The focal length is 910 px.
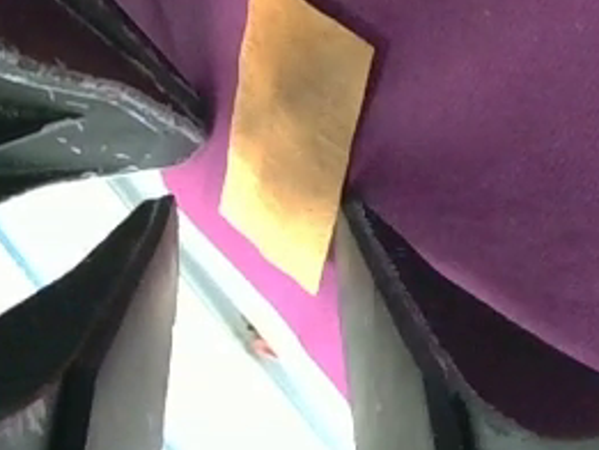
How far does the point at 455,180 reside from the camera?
0.131 m

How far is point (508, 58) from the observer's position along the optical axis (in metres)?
0.111

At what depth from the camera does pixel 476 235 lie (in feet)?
0.445

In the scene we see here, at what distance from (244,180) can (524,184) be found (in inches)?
2.30

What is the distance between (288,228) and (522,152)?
5.6cm

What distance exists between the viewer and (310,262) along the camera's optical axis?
166 millimetres

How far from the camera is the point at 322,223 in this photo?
6.19 inches

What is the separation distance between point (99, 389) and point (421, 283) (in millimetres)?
42

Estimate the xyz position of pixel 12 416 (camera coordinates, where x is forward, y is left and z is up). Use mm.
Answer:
(62, 19, -13)

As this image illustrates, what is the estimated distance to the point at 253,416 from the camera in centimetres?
24.6

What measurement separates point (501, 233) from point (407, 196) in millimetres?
16

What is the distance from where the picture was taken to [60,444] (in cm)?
6.8

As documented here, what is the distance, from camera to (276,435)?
24.4cm

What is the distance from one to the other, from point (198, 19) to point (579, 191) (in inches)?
2.67

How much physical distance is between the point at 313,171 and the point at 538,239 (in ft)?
0.130

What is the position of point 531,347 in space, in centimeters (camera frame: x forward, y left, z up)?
(8.8, -2.2, -1.1)

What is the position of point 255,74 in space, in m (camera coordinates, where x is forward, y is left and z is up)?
(0.145, 0.007, 0.025)

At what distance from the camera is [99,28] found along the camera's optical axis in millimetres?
127
